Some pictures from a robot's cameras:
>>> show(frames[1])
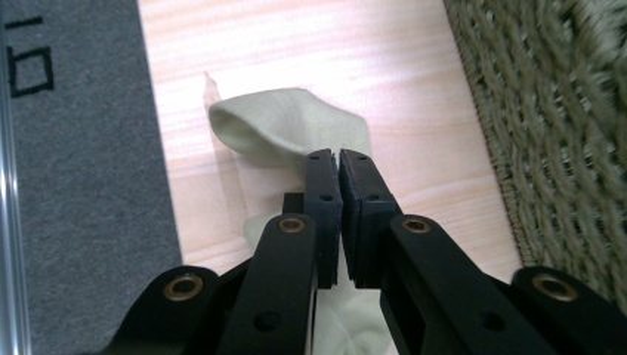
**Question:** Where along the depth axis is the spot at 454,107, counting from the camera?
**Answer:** 172 mm

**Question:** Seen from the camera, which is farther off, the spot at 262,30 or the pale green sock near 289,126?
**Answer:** the spot at 262,30

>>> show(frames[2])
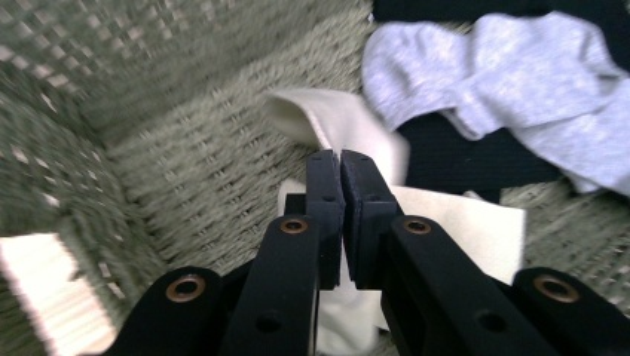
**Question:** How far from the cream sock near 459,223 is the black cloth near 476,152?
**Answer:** 45 mm

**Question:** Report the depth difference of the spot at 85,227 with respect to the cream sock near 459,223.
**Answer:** -32 mm

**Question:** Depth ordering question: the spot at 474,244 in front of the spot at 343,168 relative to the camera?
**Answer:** nope

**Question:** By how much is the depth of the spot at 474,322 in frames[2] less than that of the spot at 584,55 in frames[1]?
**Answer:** 57 mm

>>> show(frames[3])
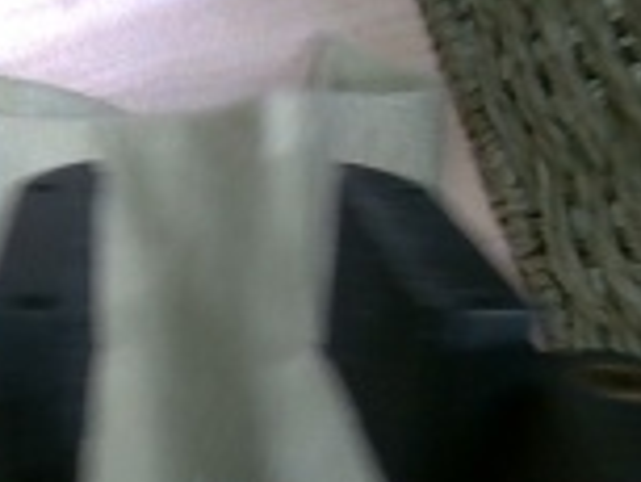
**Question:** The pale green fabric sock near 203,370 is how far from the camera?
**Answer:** 152 mm

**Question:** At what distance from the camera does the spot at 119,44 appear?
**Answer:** 161 mm

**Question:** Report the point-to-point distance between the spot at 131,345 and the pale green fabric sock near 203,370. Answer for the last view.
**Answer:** 13 mm

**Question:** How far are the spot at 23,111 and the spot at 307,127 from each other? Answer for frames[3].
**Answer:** 50 mm

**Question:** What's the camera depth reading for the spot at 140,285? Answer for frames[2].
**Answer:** 145 mm

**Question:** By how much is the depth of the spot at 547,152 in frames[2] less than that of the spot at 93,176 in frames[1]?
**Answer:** 627 mm

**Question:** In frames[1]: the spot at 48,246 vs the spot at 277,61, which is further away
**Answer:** the spot at 48,246

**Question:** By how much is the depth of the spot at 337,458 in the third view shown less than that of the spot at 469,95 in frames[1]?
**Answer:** 27 mm

